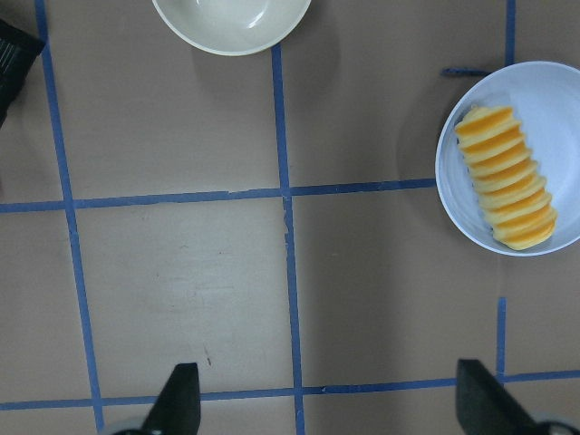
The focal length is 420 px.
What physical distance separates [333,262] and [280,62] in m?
0.224

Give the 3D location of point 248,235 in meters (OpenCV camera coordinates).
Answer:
(-0.049, 0.018, 0.471)

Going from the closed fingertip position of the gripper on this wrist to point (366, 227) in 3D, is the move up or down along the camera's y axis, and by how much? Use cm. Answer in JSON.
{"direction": "up", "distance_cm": 4.8}

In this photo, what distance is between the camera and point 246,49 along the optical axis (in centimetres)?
38.5

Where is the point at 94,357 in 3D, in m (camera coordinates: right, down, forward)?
(-0.232, 0.163, 0.494)

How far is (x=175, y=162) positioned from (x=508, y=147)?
34.2 centimetres

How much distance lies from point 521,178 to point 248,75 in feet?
0.971

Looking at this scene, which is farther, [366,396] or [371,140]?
[366,396]

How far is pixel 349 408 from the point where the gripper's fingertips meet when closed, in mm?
389

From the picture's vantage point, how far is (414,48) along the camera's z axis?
43.9 cm

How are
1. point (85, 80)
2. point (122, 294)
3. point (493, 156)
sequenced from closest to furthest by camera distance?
point (493, 156)
point (85, 80)
point (122, 294)

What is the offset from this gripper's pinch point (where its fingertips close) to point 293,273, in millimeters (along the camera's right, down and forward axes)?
(-12, 4, 318)

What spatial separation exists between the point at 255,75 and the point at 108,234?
23.8cm

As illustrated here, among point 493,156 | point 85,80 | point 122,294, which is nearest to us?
point 493,156

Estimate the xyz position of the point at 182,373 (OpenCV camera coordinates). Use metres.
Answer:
(-0.035, 0.050, 0.136)

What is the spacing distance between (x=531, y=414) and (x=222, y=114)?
509mm

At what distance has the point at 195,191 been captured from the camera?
46.2 centimetres

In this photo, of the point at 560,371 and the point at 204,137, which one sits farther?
the point at 560,371

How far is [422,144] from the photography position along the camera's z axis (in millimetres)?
456

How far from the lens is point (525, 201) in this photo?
42.1 centimetres

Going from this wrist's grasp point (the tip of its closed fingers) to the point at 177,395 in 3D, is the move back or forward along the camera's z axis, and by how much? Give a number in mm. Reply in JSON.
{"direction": "back", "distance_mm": 38}

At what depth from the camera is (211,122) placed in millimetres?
450

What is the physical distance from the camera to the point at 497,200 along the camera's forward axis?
1.402ft

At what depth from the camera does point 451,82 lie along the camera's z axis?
1.462 ft

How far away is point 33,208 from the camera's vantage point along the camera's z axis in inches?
18.28

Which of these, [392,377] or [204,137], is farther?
[392,377]

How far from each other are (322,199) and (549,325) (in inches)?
12.07
